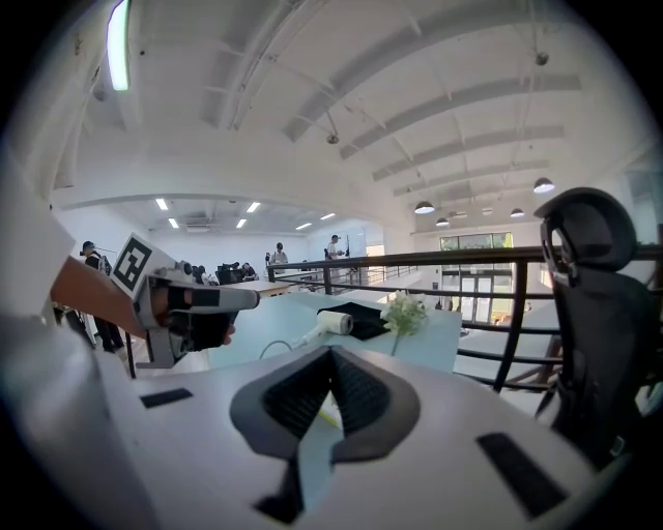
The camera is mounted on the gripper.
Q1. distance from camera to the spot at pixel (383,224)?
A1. Roughly 5.06 m from the viewpoint.

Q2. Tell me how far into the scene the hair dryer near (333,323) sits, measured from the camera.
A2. It's about 0.51 m away.

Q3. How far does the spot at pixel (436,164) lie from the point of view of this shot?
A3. Approximately 3.49 m.

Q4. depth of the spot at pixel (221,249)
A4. Somewhere near 5.25 m.

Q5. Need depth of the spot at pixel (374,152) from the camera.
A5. 3.46 m or so.

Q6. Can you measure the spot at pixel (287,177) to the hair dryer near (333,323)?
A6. I'd say 3.14 m.

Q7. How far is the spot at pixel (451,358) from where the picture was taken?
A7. I'd estimate 0.30 m.

